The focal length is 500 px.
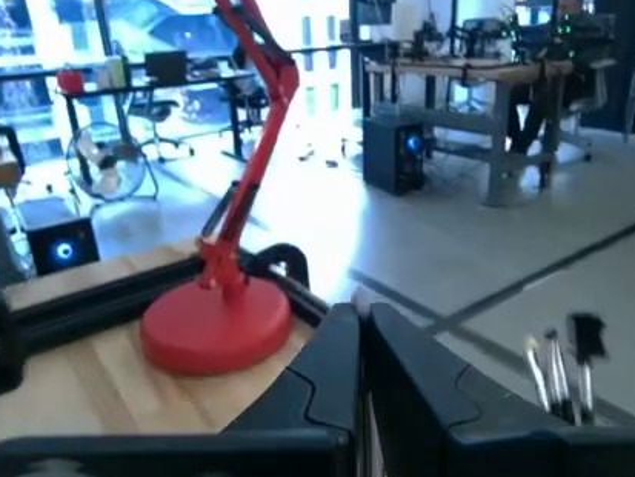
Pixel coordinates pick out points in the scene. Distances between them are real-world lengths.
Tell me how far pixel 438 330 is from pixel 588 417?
176.1 cm

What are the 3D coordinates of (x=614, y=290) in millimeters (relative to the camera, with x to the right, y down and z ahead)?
(1292, 224, 2149)

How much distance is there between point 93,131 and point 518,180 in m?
3.137

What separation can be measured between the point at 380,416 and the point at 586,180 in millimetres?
3986

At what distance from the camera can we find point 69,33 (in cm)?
395.9

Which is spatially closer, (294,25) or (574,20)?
(574,20)

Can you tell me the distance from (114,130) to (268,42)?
3754 millimetres

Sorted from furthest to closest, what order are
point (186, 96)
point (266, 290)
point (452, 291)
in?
point (186, 96) → point (452, 291) → point (266, 290)

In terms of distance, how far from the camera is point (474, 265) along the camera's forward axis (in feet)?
8.026

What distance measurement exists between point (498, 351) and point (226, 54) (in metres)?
3.932

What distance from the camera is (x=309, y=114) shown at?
5.103 m

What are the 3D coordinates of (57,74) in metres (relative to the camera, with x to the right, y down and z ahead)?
(-1.820, -1.147, 3.519)

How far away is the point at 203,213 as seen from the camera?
327.9 centimetres

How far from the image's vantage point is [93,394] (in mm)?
424

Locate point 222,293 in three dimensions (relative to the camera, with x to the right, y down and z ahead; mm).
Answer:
(-98, 57, 520)

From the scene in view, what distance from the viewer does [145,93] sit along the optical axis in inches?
156.56

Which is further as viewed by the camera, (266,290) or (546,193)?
(546,193)

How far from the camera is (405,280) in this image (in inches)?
91.95

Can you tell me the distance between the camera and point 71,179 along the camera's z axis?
355.0 centimetres

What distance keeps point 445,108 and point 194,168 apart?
7.039 feet

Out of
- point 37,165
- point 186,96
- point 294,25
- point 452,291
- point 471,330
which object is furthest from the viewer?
point 294,25

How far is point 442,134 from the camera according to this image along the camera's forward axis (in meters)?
3.690

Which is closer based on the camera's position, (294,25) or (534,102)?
(534,102)
